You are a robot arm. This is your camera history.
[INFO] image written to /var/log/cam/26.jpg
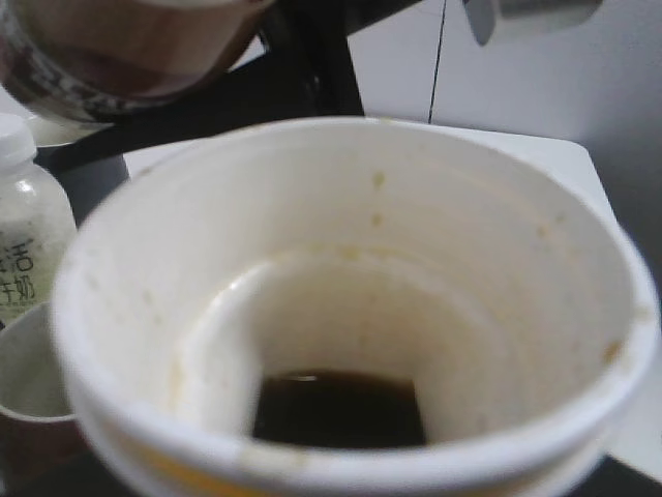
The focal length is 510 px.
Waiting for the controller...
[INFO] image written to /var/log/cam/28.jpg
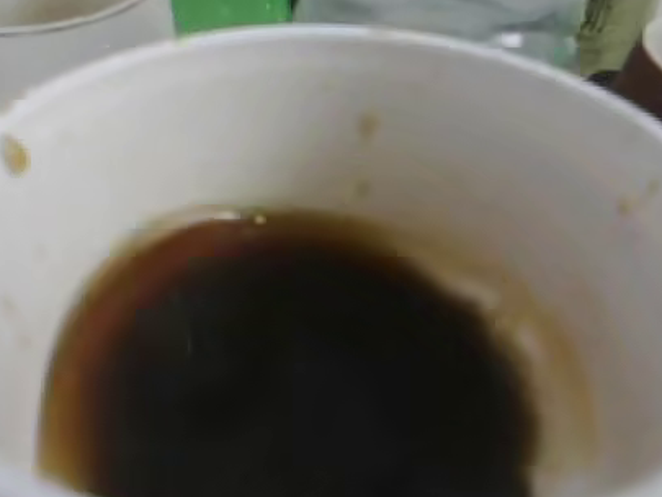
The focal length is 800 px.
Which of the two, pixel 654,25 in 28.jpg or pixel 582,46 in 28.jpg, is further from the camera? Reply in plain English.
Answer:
pixel 582,46 in 28.jpg
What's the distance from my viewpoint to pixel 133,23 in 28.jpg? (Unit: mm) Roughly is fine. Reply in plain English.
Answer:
Roughly 200 millimetres from the viewpoint.
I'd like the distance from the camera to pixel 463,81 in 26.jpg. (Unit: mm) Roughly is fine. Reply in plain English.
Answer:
I'd say 639 millimetres.
